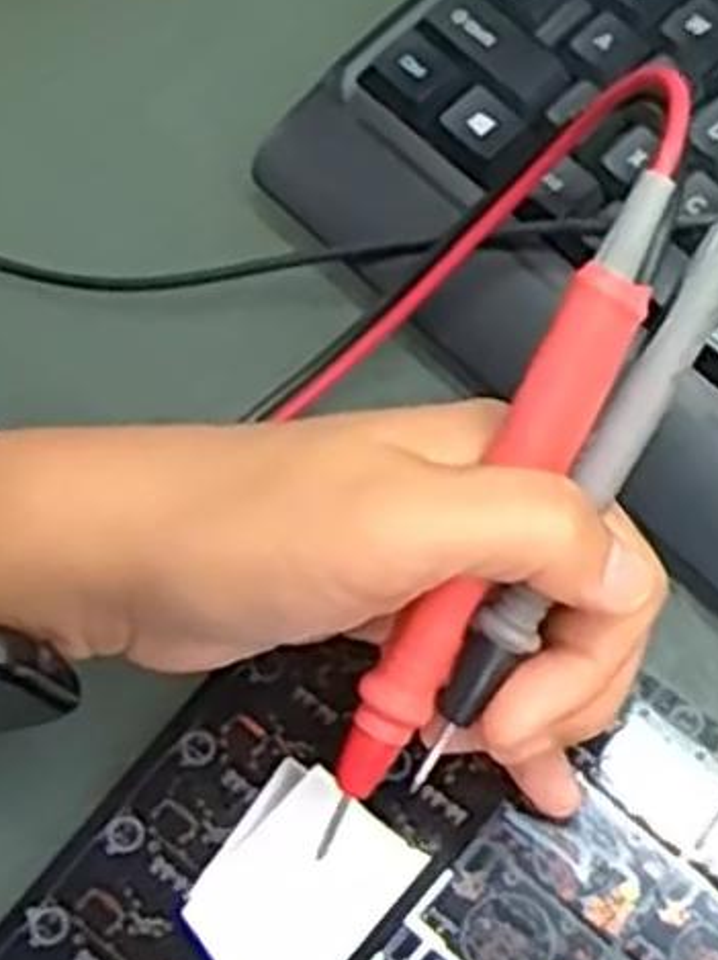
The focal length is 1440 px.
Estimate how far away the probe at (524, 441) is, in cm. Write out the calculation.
Edges: (672, 181), (316, 860)
Actual size ≈ 14.5 cm
Apparent size = √((672 − 316)² + (860 − 181)²) = 767 px
Distance from the camera = focal length × actual size / apparent size = 1440 × 14.5 / 767 = 27.2 cm
